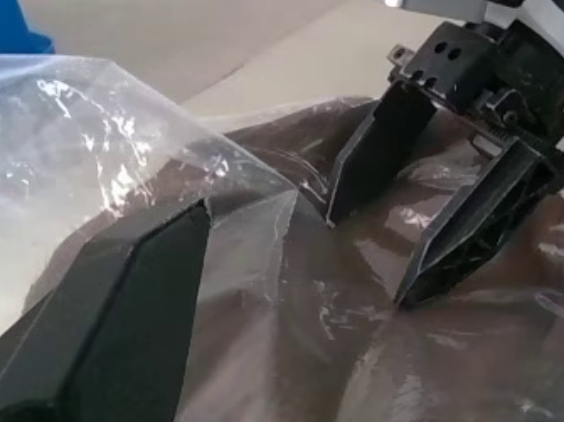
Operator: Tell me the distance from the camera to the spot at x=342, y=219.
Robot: 23.8 cm.
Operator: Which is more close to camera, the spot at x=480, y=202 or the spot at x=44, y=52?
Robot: The spot at x=480, y=202.
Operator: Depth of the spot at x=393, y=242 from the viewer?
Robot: 23.0 cm.
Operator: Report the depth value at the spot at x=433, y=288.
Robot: 20.8 cm.
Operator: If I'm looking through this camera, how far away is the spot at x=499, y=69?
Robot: 21.2 cm.
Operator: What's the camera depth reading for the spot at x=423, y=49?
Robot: 23.3 cm.
